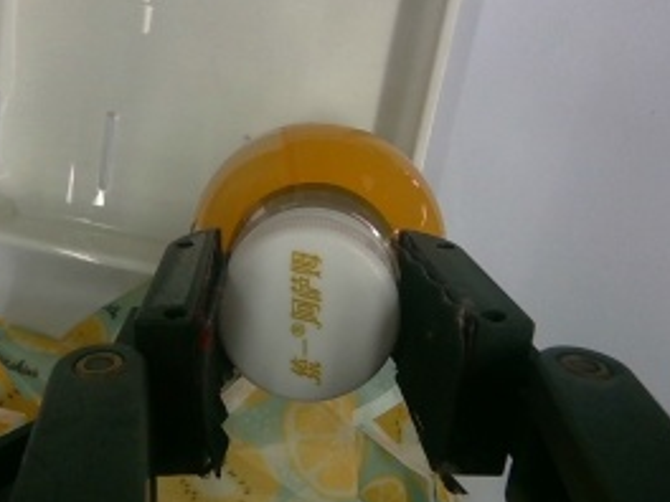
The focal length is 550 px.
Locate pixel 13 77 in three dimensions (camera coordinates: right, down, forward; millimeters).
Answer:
(-145, -79, 231)

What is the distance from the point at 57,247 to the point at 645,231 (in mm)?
262

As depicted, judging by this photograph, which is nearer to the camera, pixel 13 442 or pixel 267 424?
pixel 13 442

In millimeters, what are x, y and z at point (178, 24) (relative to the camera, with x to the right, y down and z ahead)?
(-68, -98, 232)

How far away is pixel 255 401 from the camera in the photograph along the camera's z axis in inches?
8.23

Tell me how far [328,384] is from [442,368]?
2.2 cm

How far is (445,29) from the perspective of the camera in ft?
0.789

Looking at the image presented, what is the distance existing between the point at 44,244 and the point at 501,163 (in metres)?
0.203

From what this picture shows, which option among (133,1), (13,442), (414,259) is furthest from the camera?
(133,1)

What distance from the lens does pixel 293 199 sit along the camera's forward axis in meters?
0.110

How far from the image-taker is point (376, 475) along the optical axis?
24.1 cm

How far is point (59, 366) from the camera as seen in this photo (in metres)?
0.069

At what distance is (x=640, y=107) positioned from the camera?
10.08 inches

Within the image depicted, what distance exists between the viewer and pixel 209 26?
23.4 centimetres

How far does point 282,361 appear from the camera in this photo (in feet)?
0.311

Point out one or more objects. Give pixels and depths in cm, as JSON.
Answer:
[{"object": "orange shoulder", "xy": [318, 155], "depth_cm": 12.2}, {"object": "white cap", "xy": [305, 302], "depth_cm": 9.3}, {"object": "tray", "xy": [36, 79], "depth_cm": 23.2}]

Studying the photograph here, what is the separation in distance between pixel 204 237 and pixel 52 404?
5.0cm
